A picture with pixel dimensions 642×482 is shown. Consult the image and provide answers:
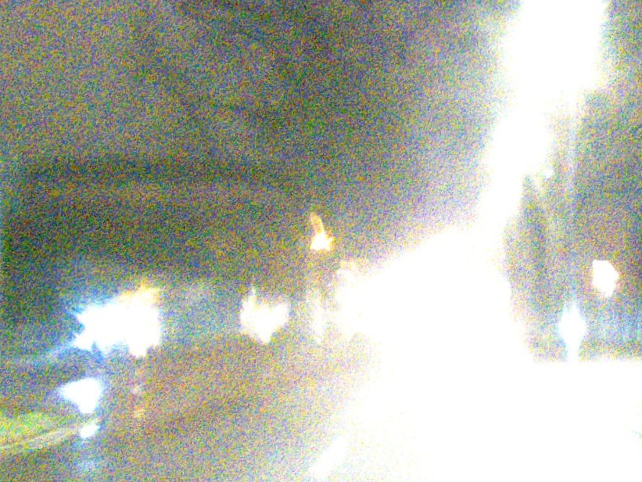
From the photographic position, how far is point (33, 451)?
46.4 ft

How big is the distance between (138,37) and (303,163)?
6697mm

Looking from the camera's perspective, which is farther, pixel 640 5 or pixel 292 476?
pixel 640 5

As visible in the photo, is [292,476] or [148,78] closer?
[292,476]

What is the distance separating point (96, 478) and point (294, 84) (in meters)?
28.1

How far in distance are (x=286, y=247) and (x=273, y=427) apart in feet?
94.5

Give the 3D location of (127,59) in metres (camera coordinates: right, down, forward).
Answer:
(-6.31, -5.67, 43.30)

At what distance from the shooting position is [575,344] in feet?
112

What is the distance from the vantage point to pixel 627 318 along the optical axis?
50.4 metres

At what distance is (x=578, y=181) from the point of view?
3904 cm

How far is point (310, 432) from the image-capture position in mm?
15074

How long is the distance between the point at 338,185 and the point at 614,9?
41703 millimetres

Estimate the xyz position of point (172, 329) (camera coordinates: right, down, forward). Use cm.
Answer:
(-411, 237, 3610)

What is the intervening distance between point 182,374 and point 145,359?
3.57ft

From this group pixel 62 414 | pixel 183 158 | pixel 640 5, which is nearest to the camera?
pixel 640 5

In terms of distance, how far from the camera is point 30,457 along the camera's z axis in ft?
45.5

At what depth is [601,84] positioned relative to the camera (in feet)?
130

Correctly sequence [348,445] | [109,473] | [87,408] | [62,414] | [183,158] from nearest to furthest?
[109,473] < [348,445] < [62,414] < [87,408] < [183,158]

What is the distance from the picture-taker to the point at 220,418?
1717 centimetres

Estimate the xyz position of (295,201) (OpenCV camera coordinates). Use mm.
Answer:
(-840, -1314, 45107)

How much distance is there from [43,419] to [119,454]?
326 cm

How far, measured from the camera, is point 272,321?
56749mm

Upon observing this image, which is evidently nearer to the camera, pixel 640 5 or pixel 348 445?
pixel 348 445
